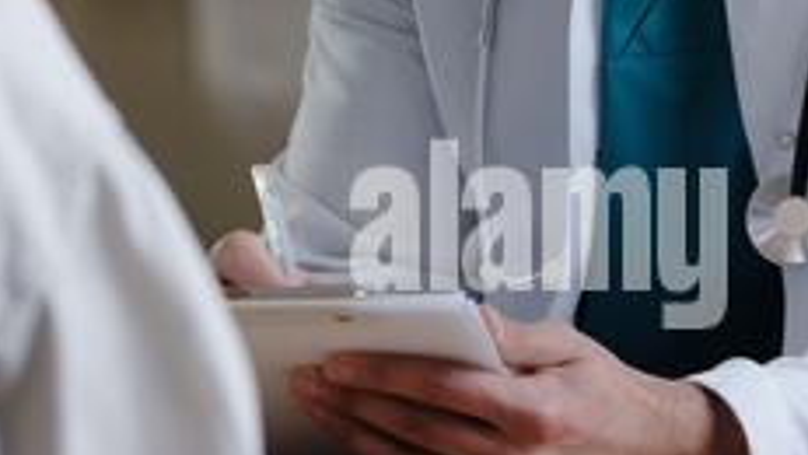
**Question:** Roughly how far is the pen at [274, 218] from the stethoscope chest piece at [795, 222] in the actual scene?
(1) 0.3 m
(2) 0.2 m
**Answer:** 1

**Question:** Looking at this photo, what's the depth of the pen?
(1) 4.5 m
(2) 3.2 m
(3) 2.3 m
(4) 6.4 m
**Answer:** 3

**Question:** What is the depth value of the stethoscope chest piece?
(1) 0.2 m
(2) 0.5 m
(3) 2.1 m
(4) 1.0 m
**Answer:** 3

